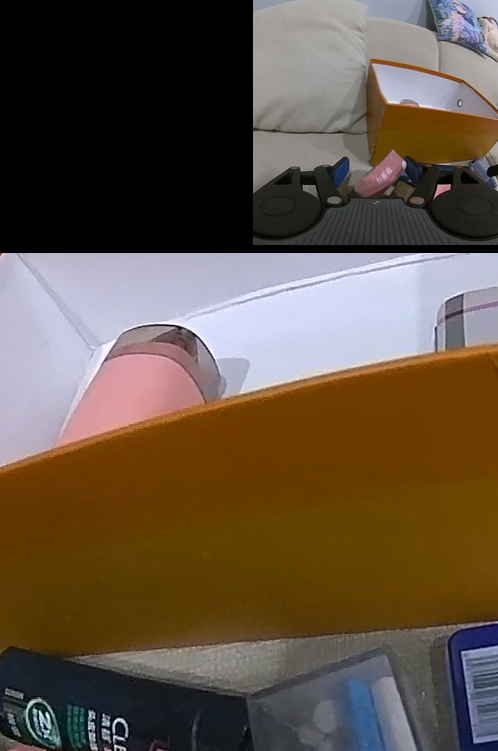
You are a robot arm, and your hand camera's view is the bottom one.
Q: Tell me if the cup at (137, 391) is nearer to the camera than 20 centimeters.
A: No.
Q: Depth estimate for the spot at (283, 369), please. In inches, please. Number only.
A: 12.7
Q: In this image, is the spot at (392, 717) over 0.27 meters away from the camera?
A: No.
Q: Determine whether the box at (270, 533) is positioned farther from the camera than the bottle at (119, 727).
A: No.
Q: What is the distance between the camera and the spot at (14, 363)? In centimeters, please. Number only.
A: 35.2
